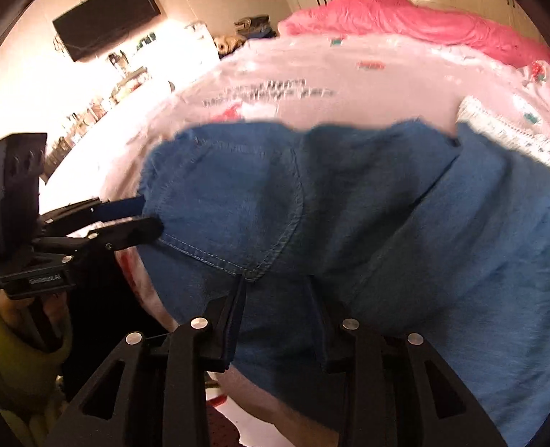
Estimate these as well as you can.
Q: Which one's nearer, the spot at pixel (x=262, y=363) or the pants seen at (x=240, y=206)?
A: the spot at pixel (x=262, y=363)
Q: Q: distance between the spot at pixel (x=119, y=204) and the spot at pixel (x=252, y=151)?
A: ~13.2 centimeters
Q: Depth estimate for the spot at pixel (x=252, y=151), please.
A: ~15.8 centimeters
Q: Is the spot at pixel (x=358, y=181) more distant from the camera than 5.8 centimeters? Write 1 for yes and 0 for no.
A: 1
